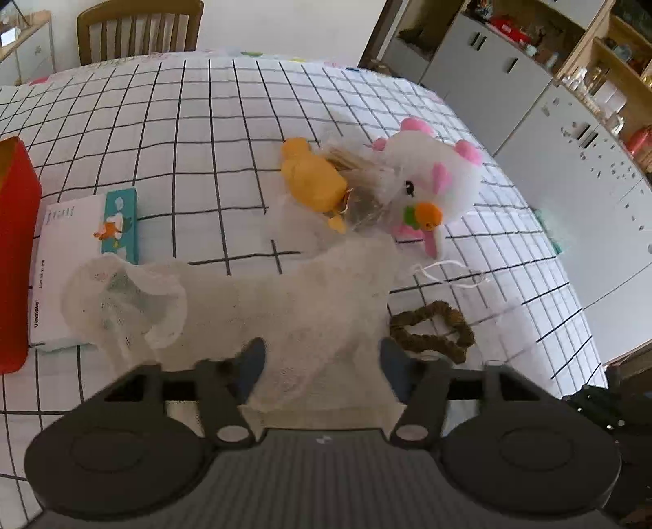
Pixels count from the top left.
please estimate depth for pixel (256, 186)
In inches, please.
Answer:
10.3
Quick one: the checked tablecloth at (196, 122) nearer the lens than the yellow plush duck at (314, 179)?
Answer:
No
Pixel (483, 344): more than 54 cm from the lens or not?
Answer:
No
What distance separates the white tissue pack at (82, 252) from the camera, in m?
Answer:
0.158
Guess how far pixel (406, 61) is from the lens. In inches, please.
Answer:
89.9
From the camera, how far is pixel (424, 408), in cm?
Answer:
6.9
